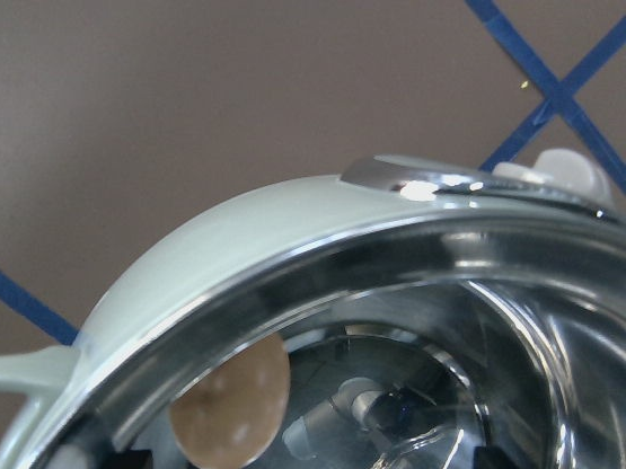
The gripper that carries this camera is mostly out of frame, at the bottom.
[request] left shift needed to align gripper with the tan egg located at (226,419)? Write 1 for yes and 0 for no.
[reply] 1
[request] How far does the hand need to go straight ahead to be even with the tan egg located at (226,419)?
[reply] 1.1 centimeters
